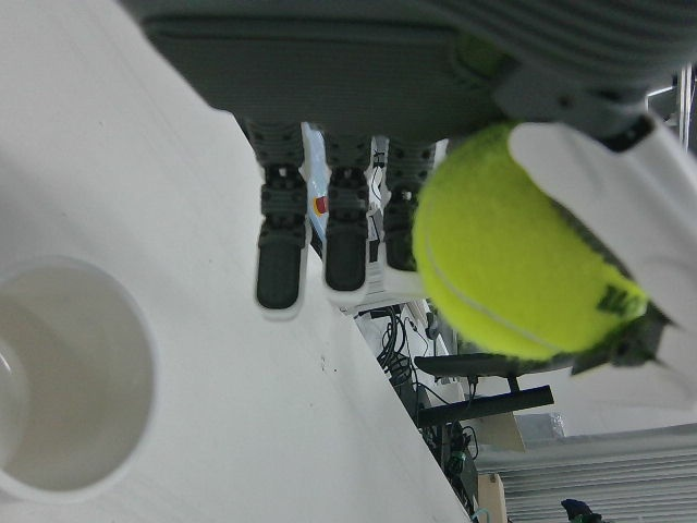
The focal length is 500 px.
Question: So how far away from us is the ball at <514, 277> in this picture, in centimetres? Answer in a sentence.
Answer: The estimated depth of the ball at <514, 277> from the camera is 11.0 centimetres.

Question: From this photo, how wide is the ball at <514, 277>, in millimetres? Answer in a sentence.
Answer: The real-world width of the ball at <514, 277> is close to 50 millimetres.

